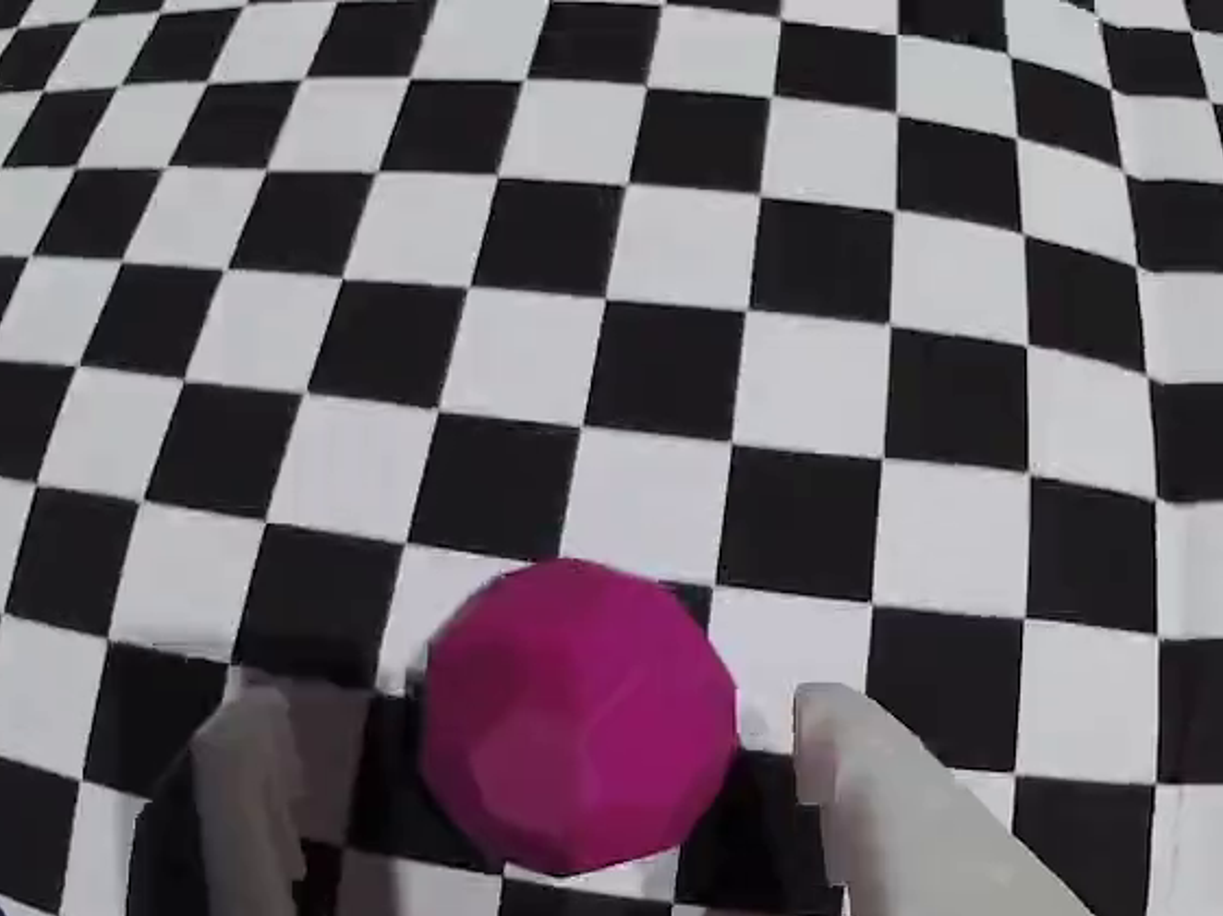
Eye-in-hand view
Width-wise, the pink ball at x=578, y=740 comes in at 1.2 inches.
